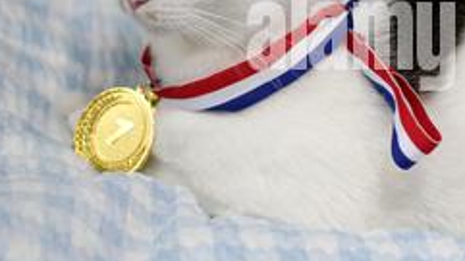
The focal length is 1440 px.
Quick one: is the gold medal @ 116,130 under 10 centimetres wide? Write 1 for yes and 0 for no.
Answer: 1
